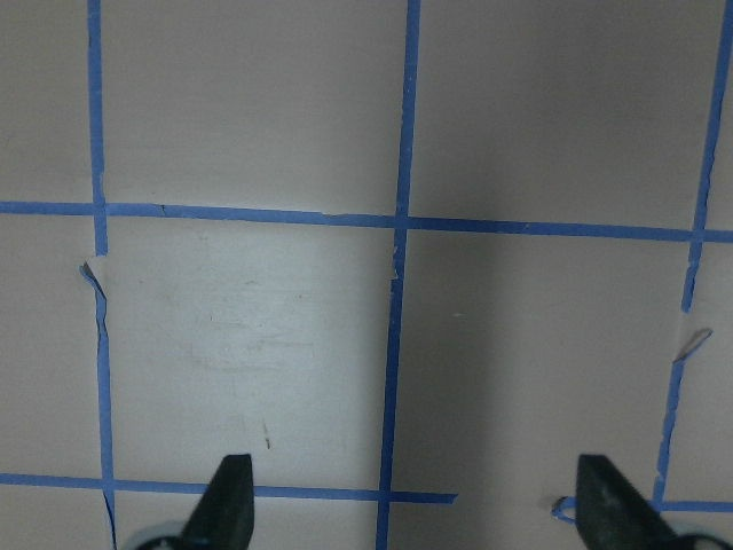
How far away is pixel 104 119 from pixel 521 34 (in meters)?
0.33

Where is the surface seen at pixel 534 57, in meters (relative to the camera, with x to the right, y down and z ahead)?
(0.125, -0.167, 0.408)

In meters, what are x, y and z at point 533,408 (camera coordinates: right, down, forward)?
(0.138, 0.115, 0.454)

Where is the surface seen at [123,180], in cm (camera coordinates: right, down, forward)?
(-19.8, -7.5, 42.2)

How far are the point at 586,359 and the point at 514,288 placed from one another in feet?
0.29

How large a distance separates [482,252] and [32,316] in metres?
0.38

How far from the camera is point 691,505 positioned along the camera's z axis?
469 mm

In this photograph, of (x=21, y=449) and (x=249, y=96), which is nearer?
(x=249, y=96)

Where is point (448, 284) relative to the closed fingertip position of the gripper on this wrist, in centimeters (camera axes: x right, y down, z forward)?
(5.1, -5.0, 27.6)

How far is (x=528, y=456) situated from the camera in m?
0.46

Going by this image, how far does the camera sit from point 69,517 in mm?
469

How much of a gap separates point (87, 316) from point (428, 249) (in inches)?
11.34

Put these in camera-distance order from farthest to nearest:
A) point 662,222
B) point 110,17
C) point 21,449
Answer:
point 21,449
point 662,222
point 110,17

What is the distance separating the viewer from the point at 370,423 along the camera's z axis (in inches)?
17.95

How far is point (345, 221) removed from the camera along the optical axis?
0.43m

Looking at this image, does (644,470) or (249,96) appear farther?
(644,470)

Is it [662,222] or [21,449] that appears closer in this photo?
[662,222]

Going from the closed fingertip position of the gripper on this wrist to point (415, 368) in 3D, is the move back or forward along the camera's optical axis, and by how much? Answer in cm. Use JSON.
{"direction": "forward", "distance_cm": 28.7}

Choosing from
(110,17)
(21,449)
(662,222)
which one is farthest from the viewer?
(21,449)

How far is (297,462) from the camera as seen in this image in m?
0.46

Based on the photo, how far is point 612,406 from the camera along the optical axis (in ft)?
1.49

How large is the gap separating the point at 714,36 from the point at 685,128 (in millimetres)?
72

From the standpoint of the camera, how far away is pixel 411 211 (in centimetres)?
42.7

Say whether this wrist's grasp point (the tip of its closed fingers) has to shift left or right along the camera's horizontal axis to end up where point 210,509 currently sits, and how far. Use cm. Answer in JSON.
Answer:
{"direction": "left", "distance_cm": 4.7}

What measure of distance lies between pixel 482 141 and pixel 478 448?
0.26 meters

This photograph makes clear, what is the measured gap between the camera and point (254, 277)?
17.12 inches

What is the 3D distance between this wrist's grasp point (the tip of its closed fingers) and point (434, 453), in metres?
0.32
